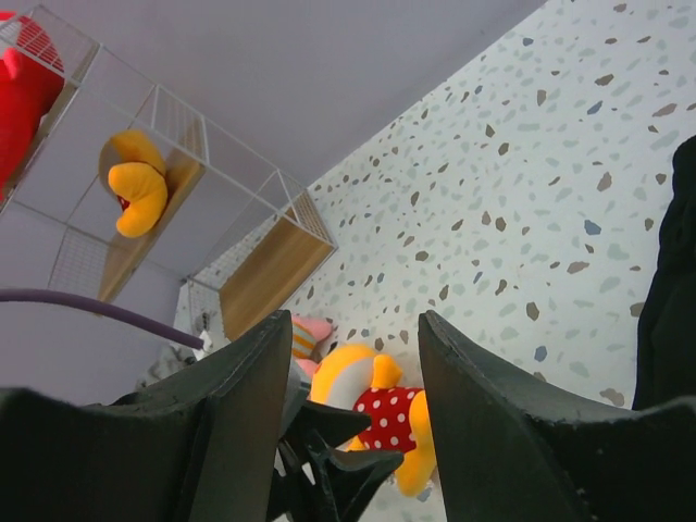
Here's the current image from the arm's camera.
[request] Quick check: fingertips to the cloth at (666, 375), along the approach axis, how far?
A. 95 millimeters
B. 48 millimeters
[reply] B
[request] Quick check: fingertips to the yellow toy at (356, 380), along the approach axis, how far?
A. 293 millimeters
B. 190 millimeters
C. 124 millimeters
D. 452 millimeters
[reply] C
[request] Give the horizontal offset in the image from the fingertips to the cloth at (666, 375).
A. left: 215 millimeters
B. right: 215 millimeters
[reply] B
